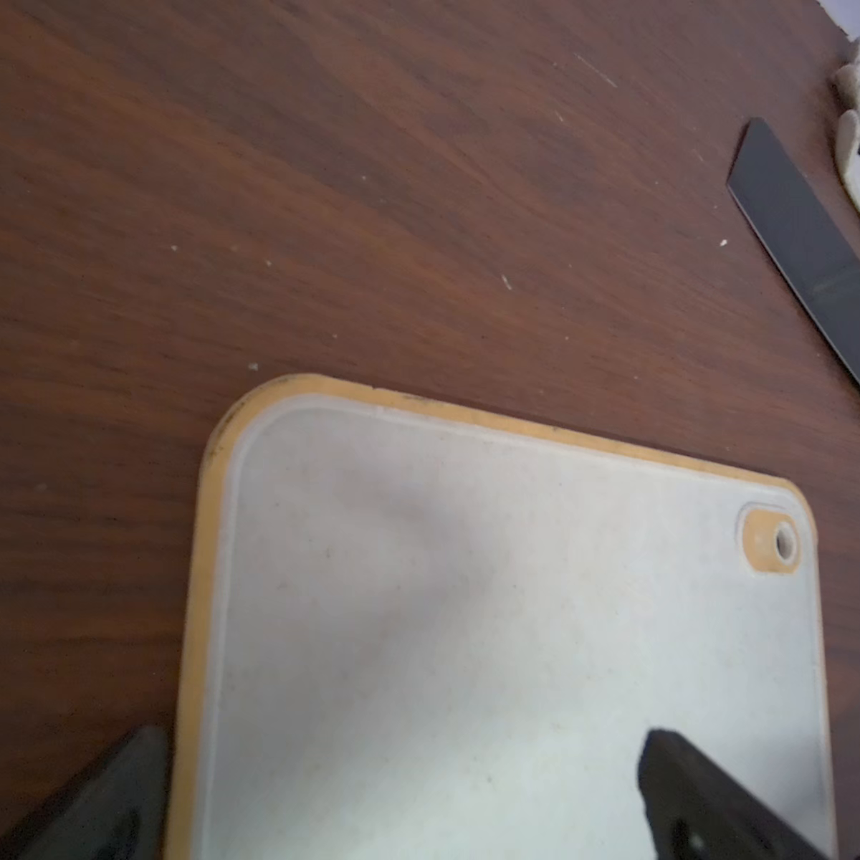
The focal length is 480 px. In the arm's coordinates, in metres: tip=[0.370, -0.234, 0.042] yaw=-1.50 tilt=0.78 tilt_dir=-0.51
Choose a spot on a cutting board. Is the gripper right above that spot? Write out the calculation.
Cutting board: pixel (479, 593)
Going straight down, the gripper lands at: (357, 702)
Offset right in the picture ≈ 0.036 m
Offset up in the picture ≈ 0.023 m
Picture right, in the arm's axes = (cos(yaw), sin(yaw)) = (cos(-1.50), sin(-1.50)) = (0.071, -0.997)
Picture up, in the arm's axes = (-sin(yaw), cos(yaw)) = (0.997, 0.071)
Move = offset right × picture right + offset up × picture up = 0.036 × (0.071, -0.997) + 0.023 × (0.997, 0.071) = (0.025, -0.034) m
New position = tip + move = (0.370, -0.234) + (0.025, -0.034) = (0.395, -0.268) m
Length of the move = √(0.025² + (-0.034)²) = 0.042 m
Lined up (within 0.02 m)? 0.042 ≥ 0.02, so no
